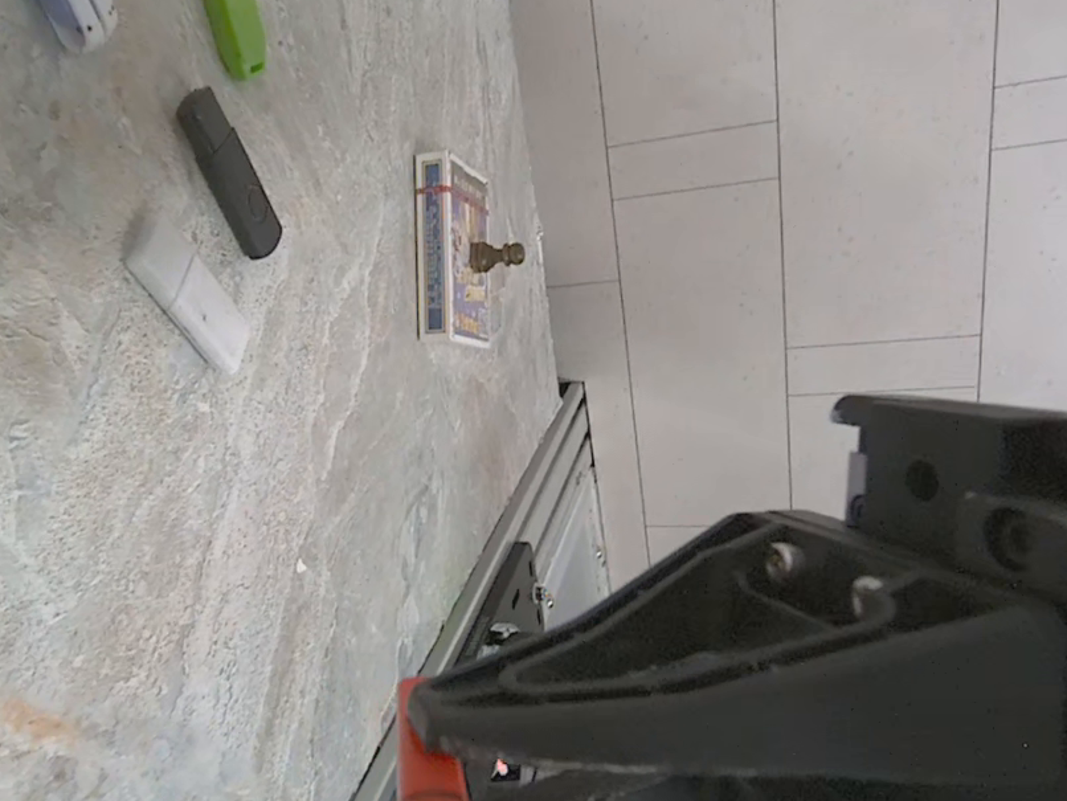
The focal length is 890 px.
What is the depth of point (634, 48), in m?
0.61
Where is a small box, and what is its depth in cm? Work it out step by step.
Pixel: (448, 182)
Edge pixels: (450, 153), (453, 341)
Size in the image = sqrt((453 - 450)^2 + (341 - 153)^2) = 188 px
Real size ≈ 8.6 cm
Depth = focal length * real size / size in the image = 890 * 8.6 / 188 = 40.7 cm
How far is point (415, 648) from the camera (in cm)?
41.8
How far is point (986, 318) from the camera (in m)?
0.62
